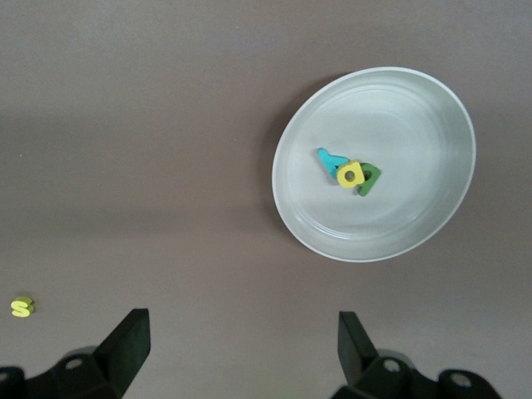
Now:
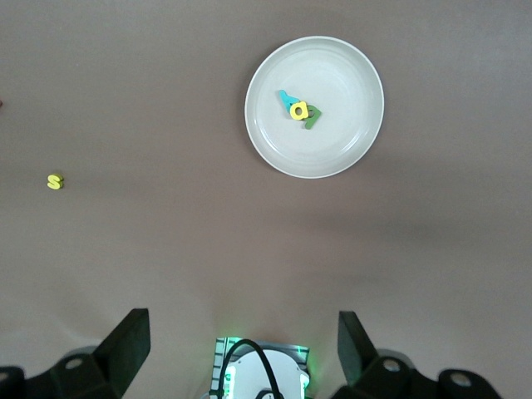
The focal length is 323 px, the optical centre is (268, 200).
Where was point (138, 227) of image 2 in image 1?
hidden
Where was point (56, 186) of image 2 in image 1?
[25, 313]
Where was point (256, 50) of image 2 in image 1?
[278, 98]
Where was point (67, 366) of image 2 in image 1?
on the gripper
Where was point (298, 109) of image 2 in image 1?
[348, 173]
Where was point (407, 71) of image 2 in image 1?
[501, 96]
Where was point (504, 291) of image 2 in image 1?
out of view
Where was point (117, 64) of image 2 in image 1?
[79, 146]
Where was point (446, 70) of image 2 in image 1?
out of view
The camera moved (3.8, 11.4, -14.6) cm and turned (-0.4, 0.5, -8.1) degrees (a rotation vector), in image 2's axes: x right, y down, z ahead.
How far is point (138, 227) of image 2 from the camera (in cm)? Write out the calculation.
In image 1: hidden, so can't triangulate
Depth ≈ 56.4 cm
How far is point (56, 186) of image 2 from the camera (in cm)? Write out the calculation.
In image 1: (25, 313)
Lens distortion: small
With the camera's turn undone = (25, 313) rotated by (0.4, -0.5, 8.1) degrees = (8, 276)
Parallax in y = 276 - 186 = 90 px
Pixels from centre = 276 - 200 = 76 px
Depth = (focal length · move down - pixels from centre · move ahead) / parallax = (323 · 11.4 - 76 · (-14.6)) / 90 = (3682.2 - (-1109.6)) / 90 = 4791.8 / 90 = 53.2 cm
